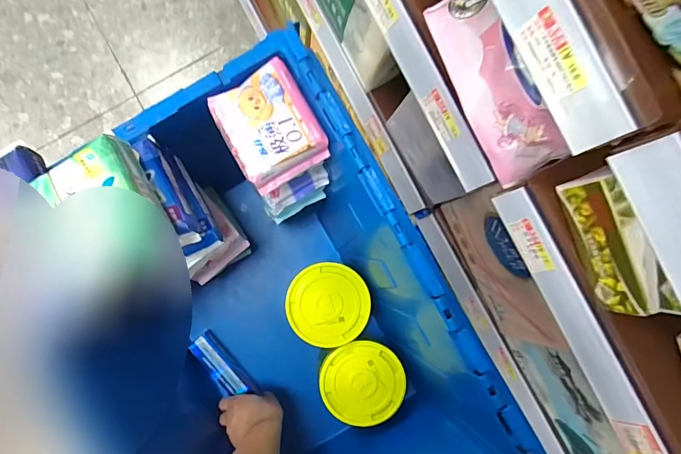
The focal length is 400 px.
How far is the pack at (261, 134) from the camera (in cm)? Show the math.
Opposite edges: (243, 81), (297, 176)
Actual span ≈ 11.8 cm
Apparent span = √((297 − 243)² + (176 − 81)²) = 109 px
Distance = focal length × actual span ÷ apparent span = 400 × 11.8 ÷ 109 = 43.3 cm
